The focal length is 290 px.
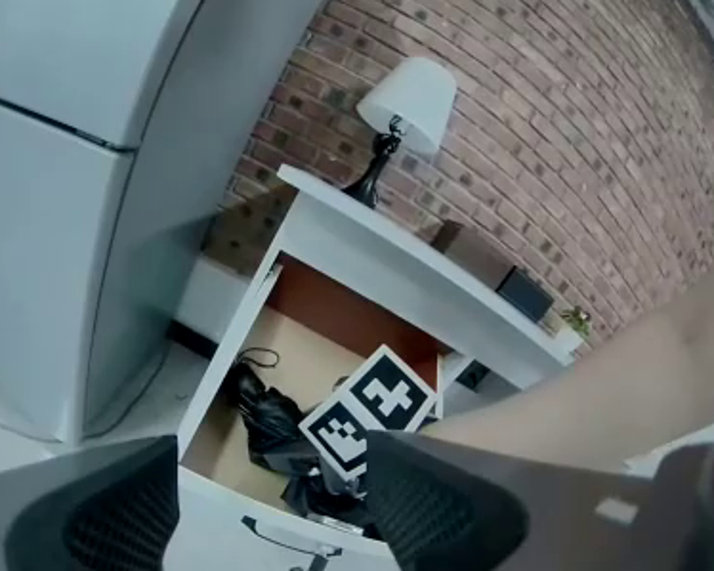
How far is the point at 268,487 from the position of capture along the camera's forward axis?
0.29 metres

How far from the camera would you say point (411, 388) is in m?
0.24

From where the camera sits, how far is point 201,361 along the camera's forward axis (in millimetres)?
886

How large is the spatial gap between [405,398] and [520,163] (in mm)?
921

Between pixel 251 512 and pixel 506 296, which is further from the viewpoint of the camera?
pixel 506 296

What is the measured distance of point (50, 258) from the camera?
24.4cm

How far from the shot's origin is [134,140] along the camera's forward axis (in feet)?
0.79

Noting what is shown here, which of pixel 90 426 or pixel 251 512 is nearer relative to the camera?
pixel 251 512

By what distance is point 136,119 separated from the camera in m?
0.22

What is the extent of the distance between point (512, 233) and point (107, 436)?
1346mm

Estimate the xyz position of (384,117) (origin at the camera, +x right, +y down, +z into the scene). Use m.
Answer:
(0.078, -0.390, 0.638)

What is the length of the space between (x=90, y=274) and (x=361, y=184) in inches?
23.45

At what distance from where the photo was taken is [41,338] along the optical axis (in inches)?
11.18

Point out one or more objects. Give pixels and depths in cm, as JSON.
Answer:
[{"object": "tall grey cabinet", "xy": [54, 136], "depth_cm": 19.2}, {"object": "lamp", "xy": [409, 107], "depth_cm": 57.3}, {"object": "umbrella", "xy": [258, 426], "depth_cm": 30.6}]

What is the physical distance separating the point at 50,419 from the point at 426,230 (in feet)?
3.65

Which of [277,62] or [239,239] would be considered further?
[239,239]

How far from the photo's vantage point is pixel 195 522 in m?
0.46

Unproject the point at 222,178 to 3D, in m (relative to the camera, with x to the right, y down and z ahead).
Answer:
(-0.333, -0.281, 0.658)
